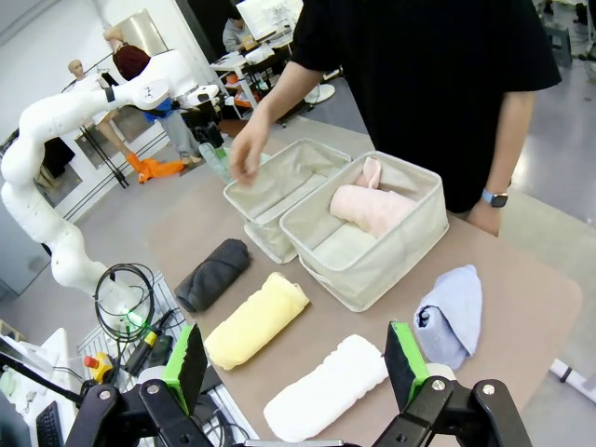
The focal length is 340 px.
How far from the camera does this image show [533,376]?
0.42m

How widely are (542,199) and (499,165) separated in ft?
4.60

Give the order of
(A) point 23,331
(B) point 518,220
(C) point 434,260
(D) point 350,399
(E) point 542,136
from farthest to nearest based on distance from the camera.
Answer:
(A) point 23,331 → (E) point 542,136 → (B) point 518,220 → (C) point 434,260 → (D) point 350,399

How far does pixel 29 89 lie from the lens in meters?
2.86

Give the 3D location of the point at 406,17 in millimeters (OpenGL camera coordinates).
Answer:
(184, 365, -479)

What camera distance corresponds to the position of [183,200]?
118.0 centimetres

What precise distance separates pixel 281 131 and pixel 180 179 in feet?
3.83

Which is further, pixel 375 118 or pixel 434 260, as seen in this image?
pixel 375 118

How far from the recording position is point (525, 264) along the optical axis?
54.7 centimetres

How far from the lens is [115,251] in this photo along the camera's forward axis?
9.570 feet

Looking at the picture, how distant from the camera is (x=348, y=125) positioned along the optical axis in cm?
284.6

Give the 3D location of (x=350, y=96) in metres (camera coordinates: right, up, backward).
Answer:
(0.526, 1.364, -3.234)

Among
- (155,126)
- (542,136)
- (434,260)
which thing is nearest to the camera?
(434,260)

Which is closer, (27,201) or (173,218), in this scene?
(27,201)

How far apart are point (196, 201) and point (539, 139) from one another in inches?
88.04

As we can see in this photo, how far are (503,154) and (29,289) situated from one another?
4862 millimetres

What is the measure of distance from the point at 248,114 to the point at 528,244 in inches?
121.98

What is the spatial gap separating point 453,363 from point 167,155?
4.03 metres

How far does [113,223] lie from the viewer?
3346 mm

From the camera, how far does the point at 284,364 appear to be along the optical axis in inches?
24.11

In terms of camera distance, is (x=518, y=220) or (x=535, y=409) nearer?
(x=535, y=409)

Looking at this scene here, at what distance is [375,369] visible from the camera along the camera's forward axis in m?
0.49

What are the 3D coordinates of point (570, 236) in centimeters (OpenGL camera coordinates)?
(142.1, -2.8, -136.6)
